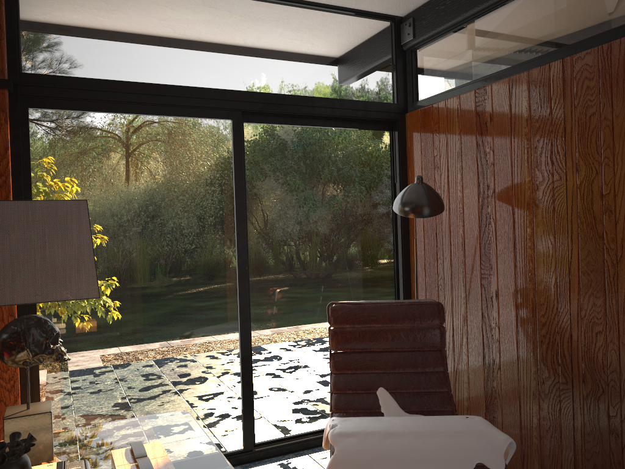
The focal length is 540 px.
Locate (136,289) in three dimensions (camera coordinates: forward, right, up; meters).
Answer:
(2.72, -0.88, -0.27)

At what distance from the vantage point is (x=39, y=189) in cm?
253

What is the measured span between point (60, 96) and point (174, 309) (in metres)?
1.17

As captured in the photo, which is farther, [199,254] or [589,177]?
[199,254]

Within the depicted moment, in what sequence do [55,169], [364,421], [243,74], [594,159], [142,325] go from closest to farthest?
[364,421] → [594,159] → [55,169] → [142,325] → [243,74]

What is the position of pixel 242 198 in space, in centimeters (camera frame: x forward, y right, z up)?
(296, -38, 20)

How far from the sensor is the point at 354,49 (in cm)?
328

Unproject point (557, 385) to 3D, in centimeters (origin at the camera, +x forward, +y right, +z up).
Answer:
(245, 111, -68)

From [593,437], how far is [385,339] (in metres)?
0.98

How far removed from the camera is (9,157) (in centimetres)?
241

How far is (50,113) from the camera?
2555mm

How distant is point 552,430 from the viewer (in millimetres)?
2483

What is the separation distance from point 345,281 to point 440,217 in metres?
0.68

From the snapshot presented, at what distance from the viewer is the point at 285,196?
10.2ft

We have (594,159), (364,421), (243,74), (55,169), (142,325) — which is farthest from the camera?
(243,74)

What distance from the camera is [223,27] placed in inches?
115

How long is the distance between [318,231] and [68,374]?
1520 mm

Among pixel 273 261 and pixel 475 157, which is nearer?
pixel 475 157

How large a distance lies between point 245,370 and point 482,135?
178cm

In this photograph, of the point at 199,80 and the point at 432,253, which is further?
the point at 432,253

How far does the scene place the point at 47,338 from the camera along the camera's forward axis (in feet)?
5.03

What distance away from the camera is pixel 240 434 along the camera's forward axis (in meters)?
2.95

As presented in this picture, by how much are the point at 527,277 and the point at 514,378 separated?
517 millimetres
